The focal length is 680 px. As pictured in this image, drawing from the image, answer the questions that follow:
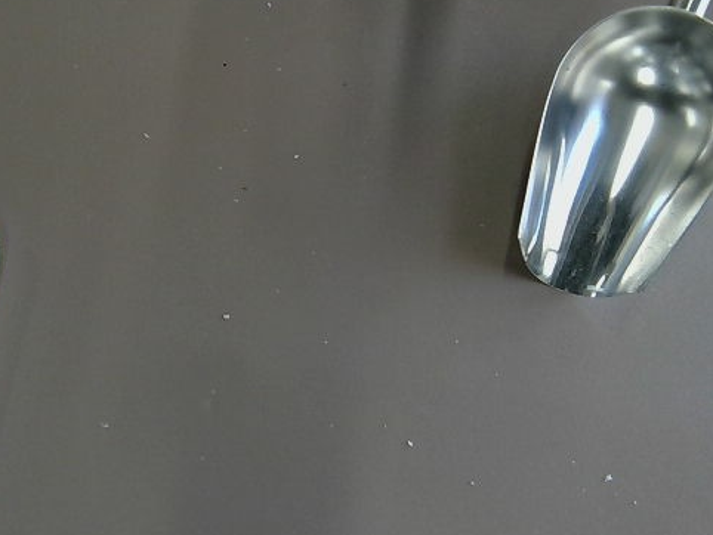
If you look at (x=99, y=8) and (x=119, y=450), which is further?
(x=99, y=8)

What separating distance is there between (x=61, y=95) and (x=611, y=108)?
0.305 metres

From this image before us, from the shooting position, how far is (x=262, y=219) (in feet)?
1.234

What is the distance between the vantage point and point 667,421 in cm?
36.3

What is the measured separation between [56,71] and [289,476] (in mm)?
263

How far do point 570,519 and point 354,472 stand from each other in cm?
11.3

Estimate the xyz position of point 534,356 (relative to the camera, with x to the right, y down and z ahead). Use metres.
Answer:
(0.094, 0.047, 0.367)

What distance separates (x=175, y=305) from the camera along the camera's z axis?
0.372 meters

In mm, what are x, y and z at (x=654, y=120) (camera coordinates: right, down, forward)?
(155, -77, 356)

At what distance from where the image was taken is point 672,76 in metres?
0.352

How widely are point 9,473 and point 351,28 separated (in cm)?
30.7

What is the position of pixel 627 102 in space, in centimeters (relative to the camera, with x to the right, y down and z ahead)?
(14.3, -8.7, 35.9)

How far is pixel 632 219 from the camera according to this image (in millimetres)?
352

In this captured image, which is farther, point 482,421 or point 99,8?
point 99,8

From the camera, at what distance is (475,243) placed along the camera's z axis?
374 mm

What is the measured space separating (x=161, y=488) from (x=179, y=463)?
0.016 metres

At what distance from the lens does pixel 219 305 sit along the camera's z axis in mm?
372

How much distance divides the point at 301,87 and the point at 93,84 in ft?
0.391

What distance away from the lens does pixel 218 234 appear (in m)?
0.376

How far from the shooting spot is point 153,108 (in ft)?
1.258
